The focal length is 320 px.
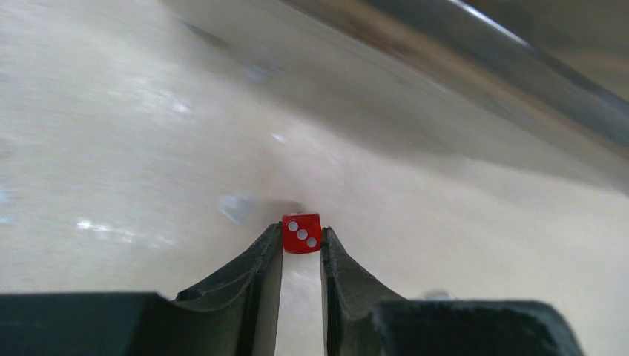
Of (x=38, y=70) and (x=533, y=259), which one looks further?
(x=533, y=259)

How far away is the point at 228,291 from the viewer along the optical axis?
7.6 centimetres

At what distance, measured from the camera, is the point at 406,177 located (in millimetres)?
181

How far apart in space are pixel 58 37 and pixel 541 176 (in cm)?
27.0

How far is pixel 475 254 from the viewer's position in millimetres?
196

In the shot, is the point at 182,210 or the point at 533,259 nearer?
the point at 182,210

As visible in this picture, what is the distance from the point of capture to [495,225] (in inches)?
7.75

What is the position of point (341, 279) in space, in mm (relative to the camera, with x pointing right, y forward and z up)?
(6, 85, -26)

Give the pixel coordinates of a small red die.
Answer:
(302,233)

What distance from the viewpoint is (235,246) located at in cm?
16.5

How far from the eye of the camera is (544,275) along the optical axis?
0.209 m

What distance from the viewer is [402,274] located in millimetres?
187

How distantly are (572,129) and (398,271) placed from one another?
0.473 feet

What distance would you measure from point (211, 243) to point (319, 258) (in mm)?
82

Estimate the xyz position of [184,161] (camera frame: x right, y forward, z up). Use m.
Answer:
(-0.066, 0.155, 0.010)

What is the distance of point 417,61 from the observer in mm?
174

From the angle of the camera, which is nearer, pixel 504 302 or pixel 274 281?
pixel 504 302

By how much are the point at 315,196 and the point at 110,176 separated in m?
0.100
